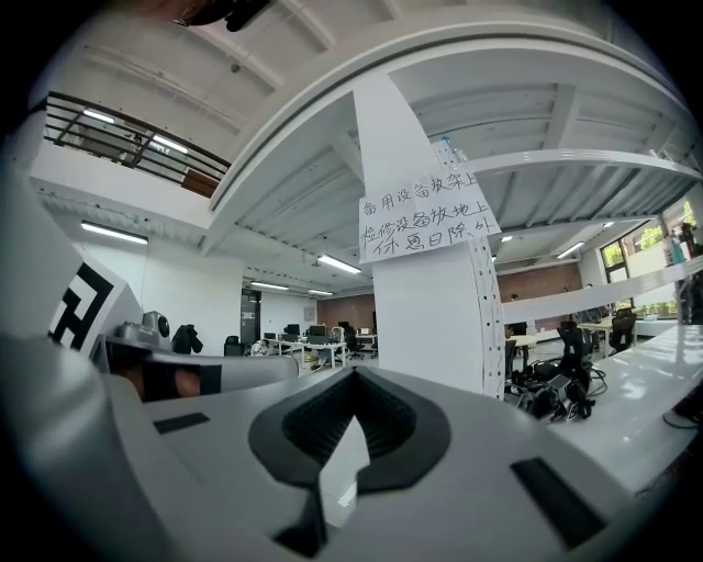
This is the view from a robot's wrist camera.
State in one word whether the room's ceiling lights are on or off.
On
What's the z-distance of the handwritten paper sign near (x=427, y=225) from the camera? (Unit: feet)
1.1 ft.
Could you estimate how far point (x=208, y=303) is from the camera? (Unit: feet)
8.1 ft.
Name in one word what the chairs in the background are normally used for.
Sitting
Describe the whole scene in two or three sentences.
A fisheye view shows a large indoor workspace with white walls, desks, office chairs and lit ceiling lights, with a railed upper level at the left. A paper with handwritten Chinese text is fixed to a white upright near the centre, beside white shelves holding a pile of black equipment and cables. Grey and black parts of the gripper device fill the foreground.
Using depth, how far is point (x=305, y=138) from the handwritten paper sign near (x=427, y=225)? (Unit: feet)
3.9 ft.
